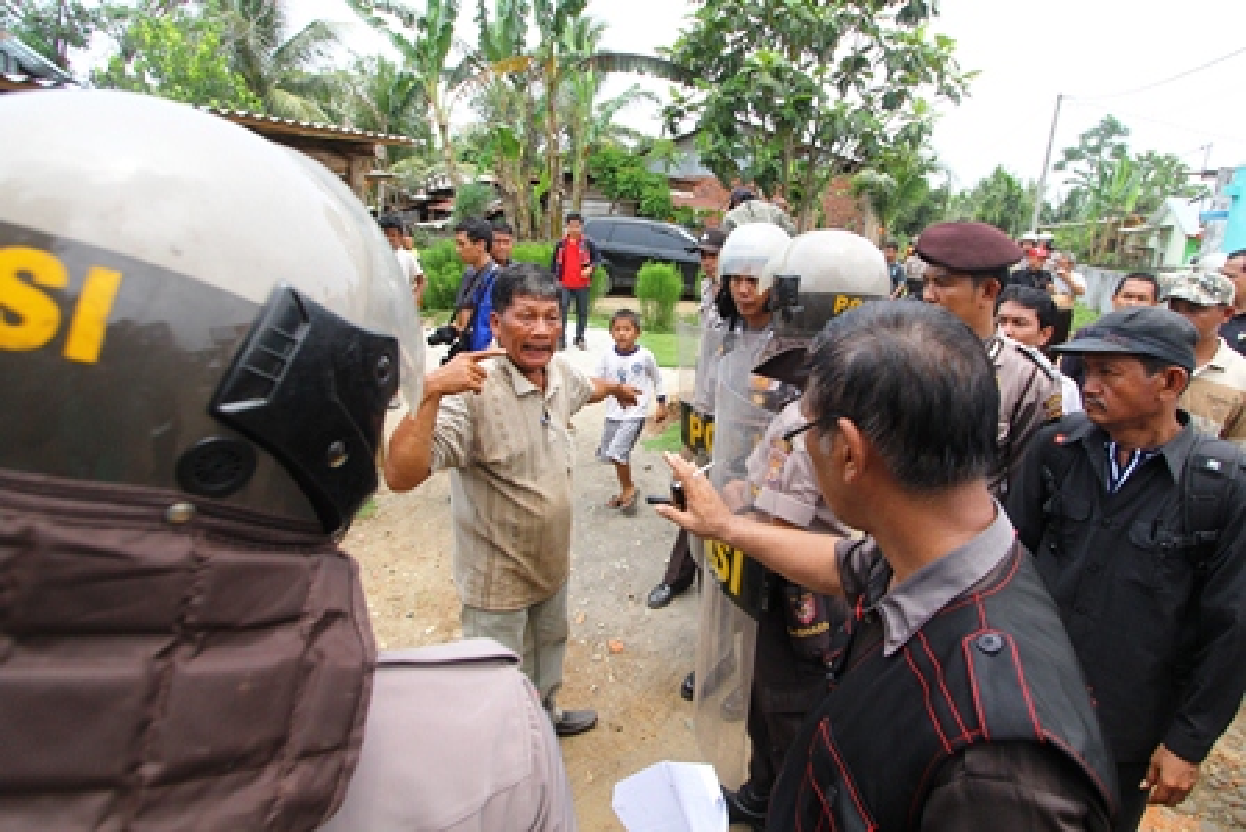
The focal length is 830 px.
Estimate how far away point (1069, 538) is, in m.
1.840
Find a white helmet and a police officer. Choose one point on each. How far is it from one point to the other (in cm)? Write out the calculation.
White helmet: pixel (821, 279), depth ≈ 214.7 cm
Police officer: pixel (974, 304), depth ≈ 207.4 cm
Offset across the image ≈ 37.3 cm
Depth offset = 214.7 - 207.4 = 7.3 cm
Straight-line distance = √(offset across the image² + depth offset²) = √(37.3² + 7.3²) = 38.0 cm
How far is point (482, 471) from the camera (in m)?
2.148
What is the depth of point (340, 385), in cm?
85.8
